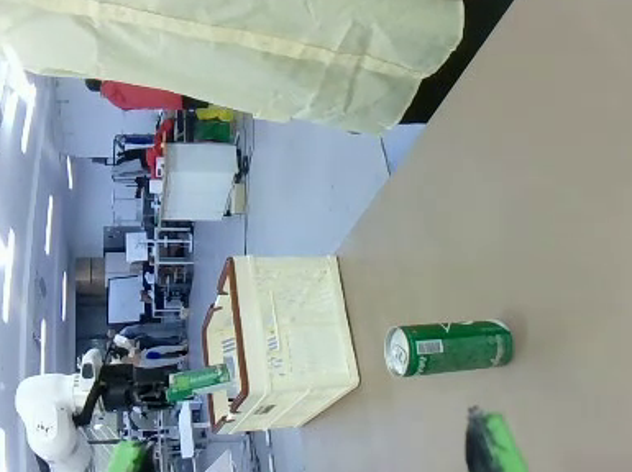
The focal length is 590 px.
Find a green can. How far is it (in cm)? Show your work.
Position in the image: (422, 349)
Endpoints: (448, 323), (450, 370)
Span in pixels = sqrt((450 - 448)**2 + (370 - 323)**2) = 47 px
Real span ~ 4.8 cm
Depth = focal length * real span / span in pixels = 590 * 4.8 / 47 = 60.3 cm
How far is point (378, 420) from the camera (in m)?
0.932
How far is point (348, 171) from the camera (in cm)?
318.5
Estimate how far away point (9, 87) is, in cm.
461.7
